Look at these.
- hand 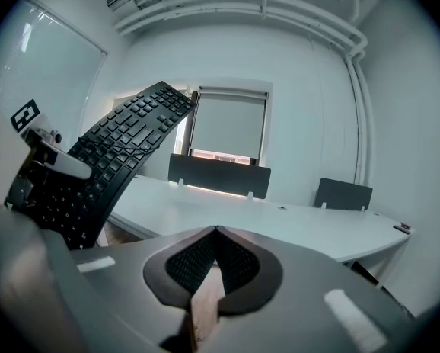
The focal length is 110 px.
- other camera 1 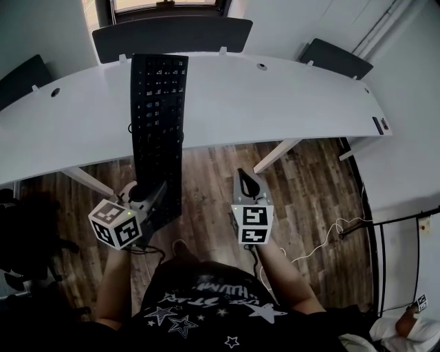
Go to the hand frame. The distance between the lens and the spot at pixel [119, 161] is 15.3 centimetres.
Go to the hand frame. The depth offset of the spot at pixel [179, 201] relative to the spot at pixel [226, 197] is -13.0 centimetres.
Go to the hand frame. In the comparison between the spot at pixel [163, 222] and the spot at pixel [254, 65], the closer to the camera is the spot at pixel [163, 222].
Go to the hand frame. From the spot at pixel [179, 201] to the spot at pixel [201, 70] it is 96.9 centimetres.
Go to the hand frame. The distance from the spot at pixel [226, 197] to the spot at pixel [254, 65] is 102.6 centimetres.
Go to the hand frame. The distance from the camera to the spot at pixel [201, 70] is 70.1 centimetres.
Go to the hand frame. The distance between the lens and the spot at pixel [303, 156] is 63.5 centimetres.
